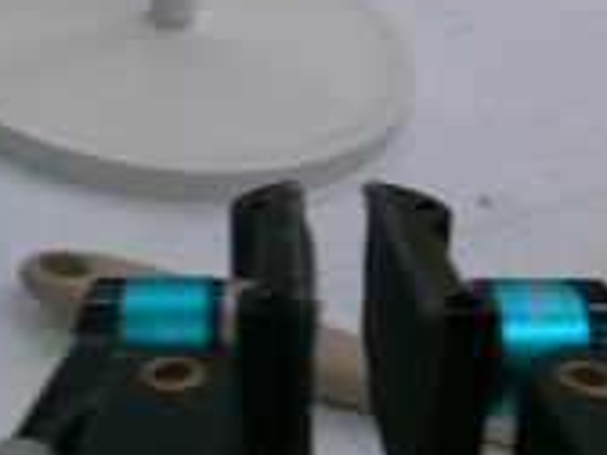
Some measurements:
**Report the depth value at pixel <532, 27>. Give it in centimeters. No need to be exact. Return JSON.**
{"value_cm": 43}

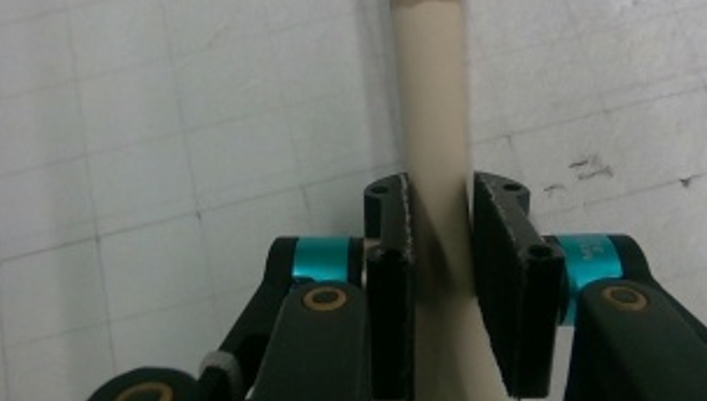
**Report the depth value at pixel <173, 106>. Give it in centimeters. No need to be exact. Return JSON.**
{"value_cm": 12}

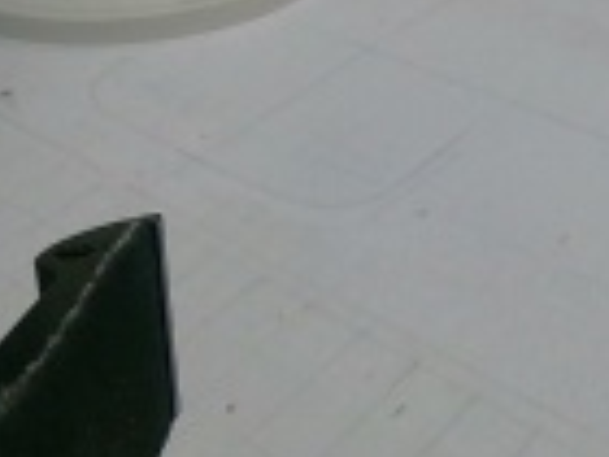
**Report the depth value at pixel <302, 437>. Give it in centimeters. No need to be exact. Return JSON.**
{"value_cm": 24}

